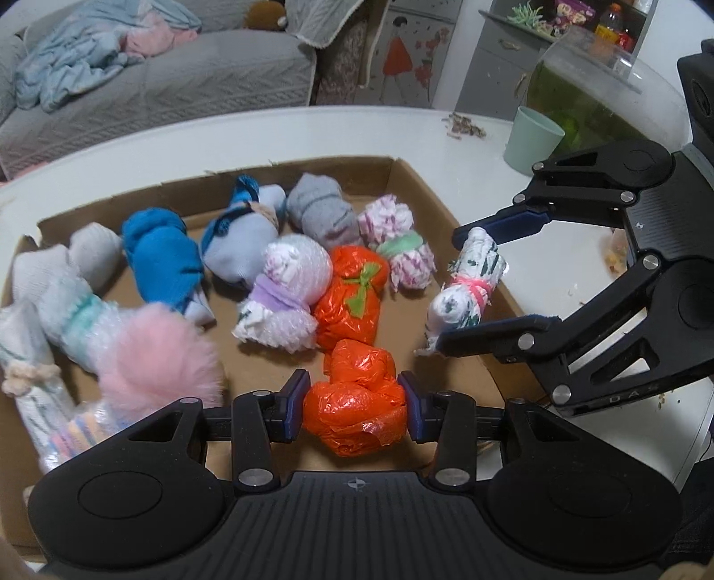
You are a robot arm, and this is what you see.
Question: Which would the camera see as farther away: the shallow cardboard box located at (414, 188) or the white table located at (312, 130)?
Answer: The white table.

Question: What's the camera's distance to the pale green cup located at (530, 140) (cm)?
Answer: 37 cm.

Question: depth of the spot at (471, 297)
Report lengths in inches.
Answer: 6 in.

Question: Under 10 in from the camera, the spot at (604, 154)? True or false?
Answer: True.

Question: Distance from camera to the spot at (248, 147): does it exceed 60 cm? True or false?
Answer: False.

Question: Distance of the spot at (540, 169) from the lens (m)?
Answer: 0.15 m.

